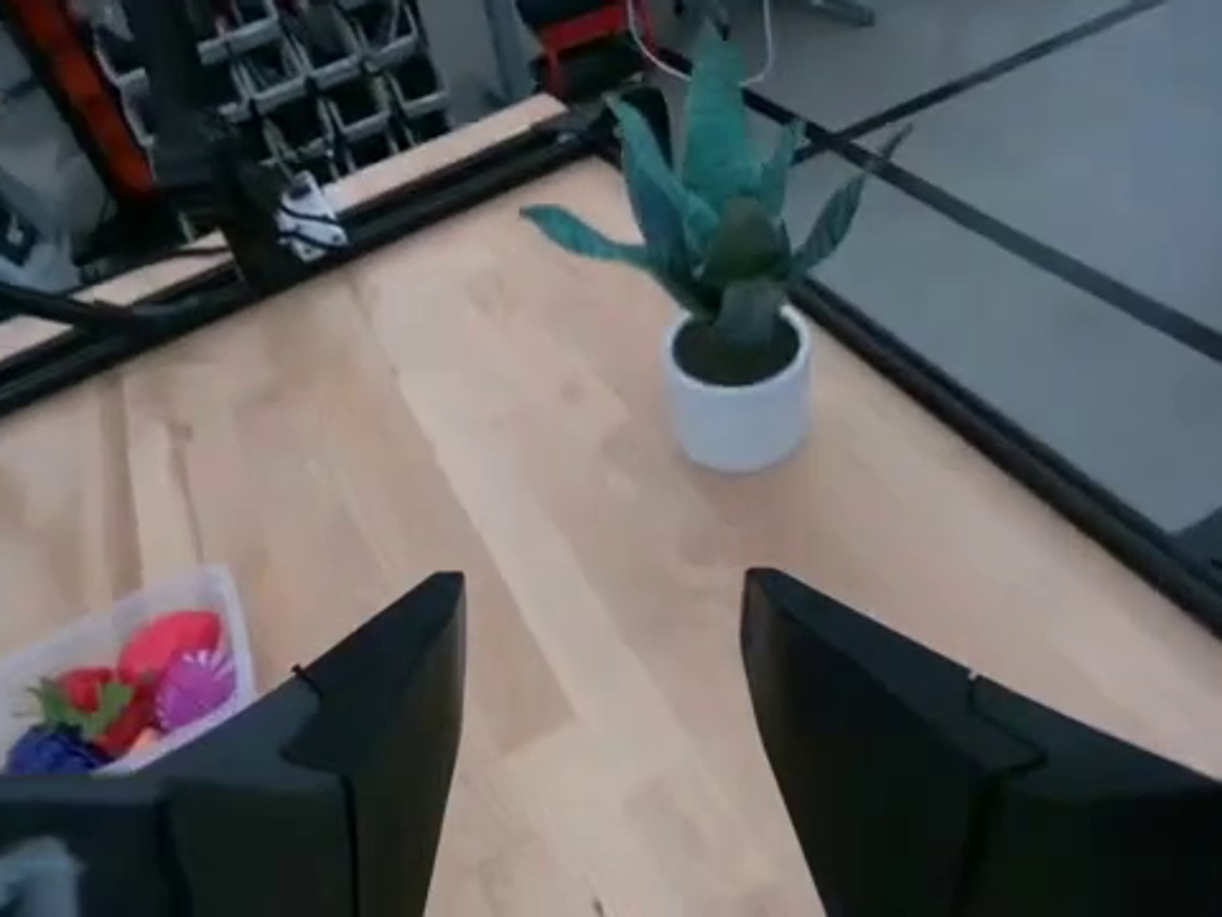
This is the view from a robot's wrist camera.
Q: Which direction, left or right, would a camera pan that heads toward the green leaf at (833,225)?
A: right
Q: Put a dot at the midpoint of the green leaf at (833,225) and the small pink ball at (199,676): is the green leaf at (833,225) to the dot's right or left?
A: right
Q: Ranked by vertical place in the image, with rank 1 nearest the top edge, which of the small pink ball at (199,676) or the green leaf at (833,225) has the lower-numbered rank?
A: the green leaf
